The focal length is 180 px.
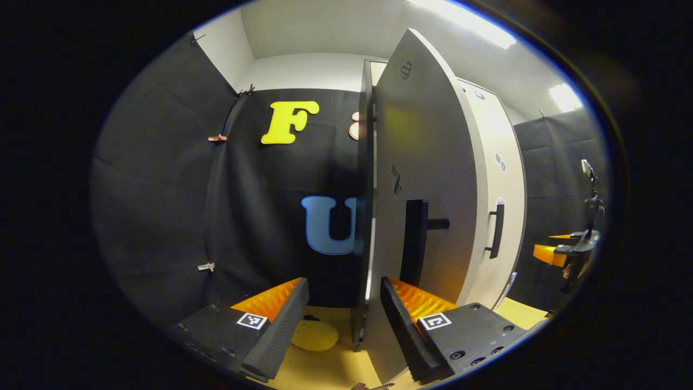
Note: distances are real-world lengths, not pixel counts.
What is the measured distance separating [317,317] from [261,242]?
1.548 ft

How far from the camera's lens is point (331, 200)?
2.543 feet

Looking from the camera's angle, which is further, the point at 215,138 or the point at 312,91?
the point at 312,91

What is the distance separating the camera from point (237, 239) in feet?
2.27

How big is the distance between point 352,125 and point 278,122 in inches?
15.10

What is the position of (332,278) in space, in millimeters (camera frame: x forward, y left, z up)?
(749, 64, -438)

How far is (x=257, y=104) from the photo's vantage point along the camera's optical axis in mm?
760

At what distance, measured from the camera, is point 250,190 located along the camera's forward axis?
0.73 metres

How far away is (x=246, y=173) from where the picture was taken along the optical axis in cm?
72.6

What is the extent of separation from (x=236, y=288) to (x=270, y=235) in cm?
40.8

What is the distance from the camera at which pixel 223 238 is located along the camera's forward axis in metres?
0.67

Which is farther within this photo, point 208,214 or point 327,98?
point 327,98

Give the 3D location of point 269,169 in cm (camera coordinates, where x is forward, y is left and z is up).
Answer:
(74.8, 35.7, 14.9)

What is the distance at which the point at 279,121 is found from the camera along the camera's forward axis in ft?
2.51

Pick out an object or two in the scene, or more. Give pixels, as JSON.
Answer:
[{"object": "black cloth wall", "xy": [173, 189]}, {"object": "yellow coaster", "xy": [314, 335]}, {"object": "cabinet", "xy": [490, 162]}, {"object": "wooden table", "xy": [325, 368]}]

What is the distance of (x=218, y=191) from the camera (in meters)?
0.68

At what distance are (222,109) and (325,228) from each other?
915mm

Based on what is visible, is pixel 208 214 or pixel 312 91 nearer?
pixel 208 214
